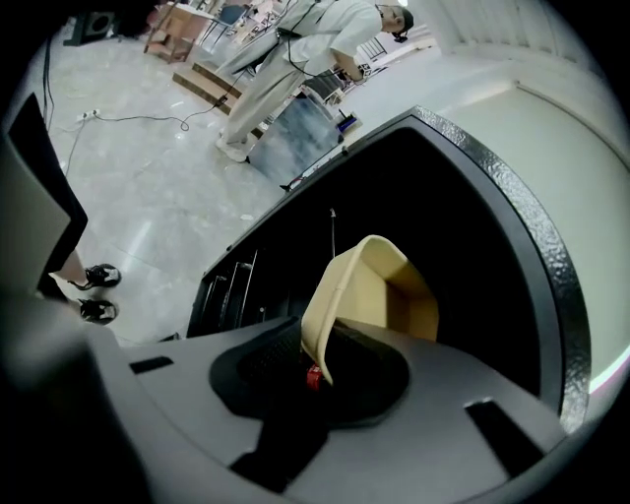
- the beige plastic container at x=380, y=291 depth (millimeters): 142
- shallower of the spot at x=246, y=154 and the spot at x=216, y=214: spot at x=216, y=214
- Euclidean distance the beige plastic container at x=380, y=291 to the spot at x=246, y=154 (millimeters): 1576
